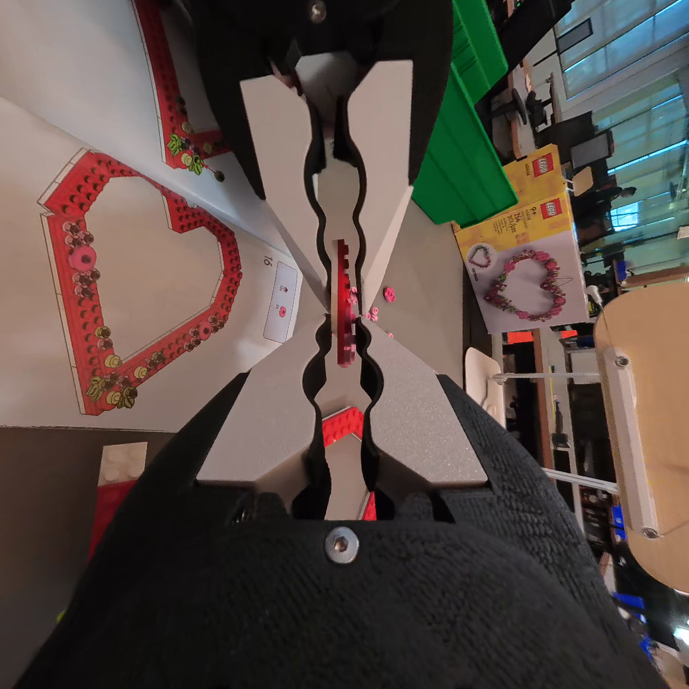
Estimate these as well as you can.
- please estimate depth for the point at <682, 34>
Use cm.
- 479.1 cm.
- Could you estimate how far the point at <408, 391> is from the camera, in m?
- 0.088 m.
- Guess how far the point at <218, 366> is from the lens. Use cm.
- 16.5 cm.
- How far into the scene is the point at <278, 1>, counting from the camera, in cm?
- 9.6 cm.
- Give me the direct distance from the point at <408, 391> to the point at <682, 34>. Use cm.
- 892.8 cm.
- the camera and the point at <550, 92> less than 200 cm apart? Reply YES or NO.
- NO.
